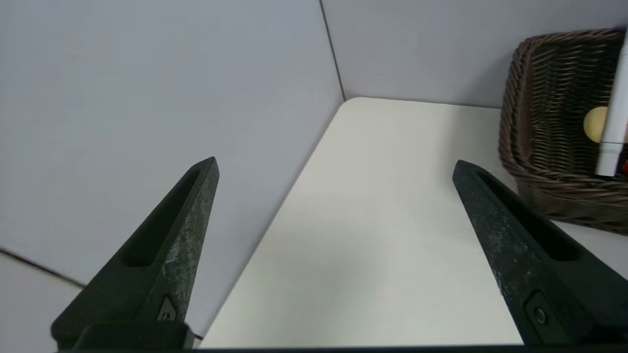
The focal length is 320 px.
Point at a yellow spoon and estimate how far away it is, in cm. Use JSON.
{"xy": [594, 124], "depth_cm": 31.9}
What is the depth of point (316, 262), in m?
0.356
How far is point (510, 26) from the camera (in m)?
0.341
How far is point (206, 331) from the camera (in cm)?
34.2
